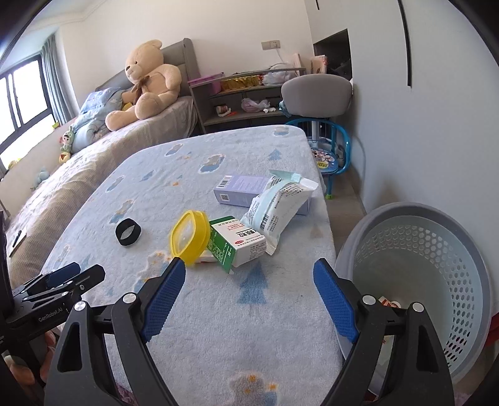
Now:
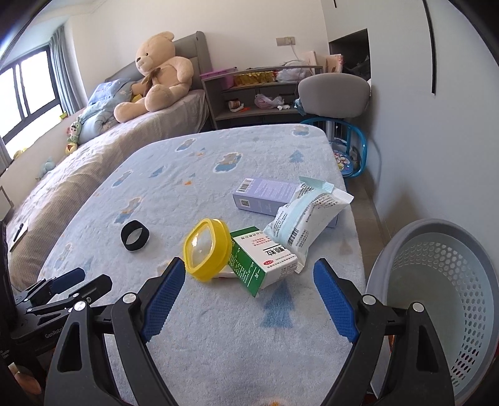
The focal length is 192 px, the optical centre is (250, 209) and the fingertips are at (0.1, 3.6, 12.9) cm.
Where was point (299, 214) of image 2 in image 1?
[269, 201]
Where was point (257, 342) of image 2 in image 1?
[234, 317]
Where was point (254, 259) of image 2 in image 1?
[228, 240]
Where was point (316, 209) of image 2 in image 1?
[283, 197]
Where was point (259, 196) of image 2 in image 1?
[236, 190]
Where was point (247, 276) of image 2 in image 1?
[222, 256]
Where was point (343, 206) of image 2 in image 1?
[309, 193]
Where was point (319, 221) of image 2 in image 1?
[288, 208]
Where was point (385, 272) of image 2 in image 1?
[350, 249]
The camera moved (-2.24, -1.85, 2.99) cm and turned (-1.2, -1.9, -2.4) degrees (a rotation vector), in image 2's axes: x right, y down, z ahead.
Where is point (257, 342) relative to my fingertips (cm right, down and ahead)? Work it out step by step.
Same point in image 1: (234, 317)
Lens distortion: too large to triangulate
Depth by eye ≈ 15.4 cm
Right of the camera ≈ 0.7 cm
Down from the camera ≈ 12.9 cm
Offset = (right, down, depth) - fingertips = (0.7, 12.9, 15.4) - (0.1, 3.6, 12.9) = (0.6, 9.3, 2.5) cm
Is that point where the fingertips would close? no
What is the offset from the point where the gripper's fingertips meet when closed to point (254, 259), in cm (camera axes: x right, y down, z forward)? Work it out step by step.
Same point in image 1: (228, 240)
Lens distortion: small
Without the rotation = (228, 240) rotated by (1.2, 1.9, 2.4) degrees = (233, 235)
Shift in y = 235 - 259 = -24 px
Pixels from centre = 235 - 209 = 26 px
Depth = (focal length * move down - pixels from centre * move ahead) / shift = (192 * (-1.85) - 26 * 2.99) / (-24) = (-355.2 - 77.74) / (-24) = -432.94 / (-24) = 18.0 cm
Right of the camera ≈ 0.5 cm
Down from the camera ≈ 4.8 cm
Offset = (right, down, depth) - fingertips = (0.5, 4.8, 18.0) - (0.1, 3.6, 12.9) = (0.4, 1.2, 5.1) cm
Is that point where the fingertips would close? no
